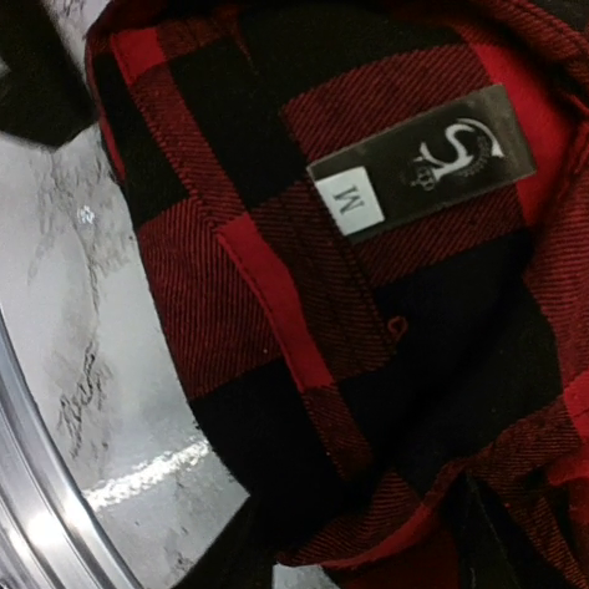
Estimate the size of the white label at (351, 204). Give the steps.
Physical size ≈ 1.1 cm
Endpoints: (339, 173), (362, 230)
Size in the image = √((362 - 339)² + (230 - 173)²) = 61 px
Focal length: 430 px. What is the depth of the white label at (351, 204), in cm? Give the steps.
Depth = focal length × physical size / size in the image = 430 × 1.1 / 61 = 7.8 cm
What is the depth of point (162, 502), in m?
0.120
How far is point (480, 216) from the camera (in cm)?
7.3
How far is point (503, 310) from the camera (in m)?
0.075
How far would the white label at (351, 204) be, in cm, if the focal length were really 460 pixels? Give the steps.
Depth = focal length × physical size / size in the image = 460 × 1.1 / 61 = 8.3 cm
